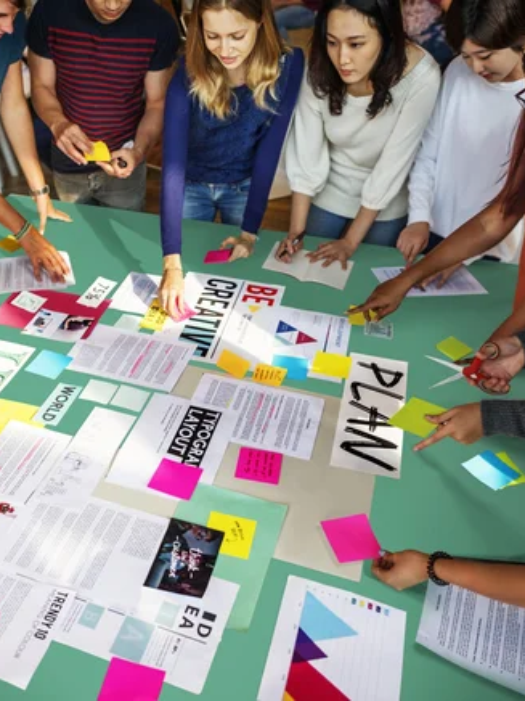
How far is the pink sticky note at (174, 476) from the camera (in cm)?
125.7
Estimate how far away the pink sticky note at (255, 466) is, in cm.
129.4
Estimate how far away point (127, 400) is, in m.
1.444
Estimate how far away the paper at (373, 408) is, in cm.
141.0
